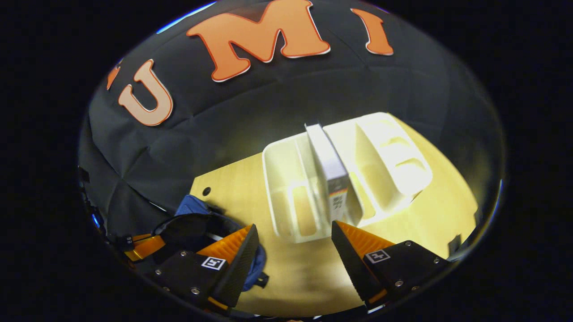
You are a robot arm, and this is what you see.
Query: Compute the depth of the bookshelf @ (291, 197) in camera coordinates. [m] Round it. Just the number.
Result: 0.41
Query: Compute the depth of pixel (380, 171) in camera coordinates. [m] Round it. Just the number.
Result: 0.28
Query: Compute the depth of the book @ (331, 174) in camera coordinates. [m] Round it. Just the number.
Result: 0.15
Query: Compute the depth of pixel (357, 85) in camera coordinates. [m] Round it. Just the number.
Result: 0.40
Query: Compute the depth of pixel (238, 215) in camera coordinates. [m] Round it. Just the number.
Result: 0.44
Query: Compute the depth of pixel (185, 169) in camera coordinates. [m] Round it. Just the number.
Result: 0.60
